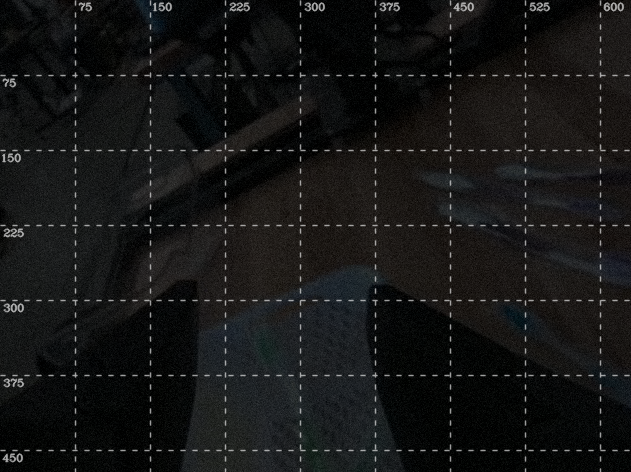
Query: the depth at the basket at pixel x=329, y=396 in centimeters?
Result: About 40.1 cm
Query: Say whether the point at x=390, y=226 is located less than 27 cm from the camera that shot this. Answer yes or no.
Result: No
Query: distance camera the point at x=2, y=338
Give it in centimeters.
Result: About 295.5 cm
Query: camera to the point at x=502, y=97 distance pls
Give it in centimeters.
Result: About 56.7 cm
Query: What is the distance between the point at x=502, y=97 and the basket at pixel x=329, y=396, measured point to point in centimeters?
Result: About 34.7 cm
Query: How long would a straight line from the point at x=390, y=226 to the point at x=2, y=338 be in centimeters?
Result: About 313.1 cm
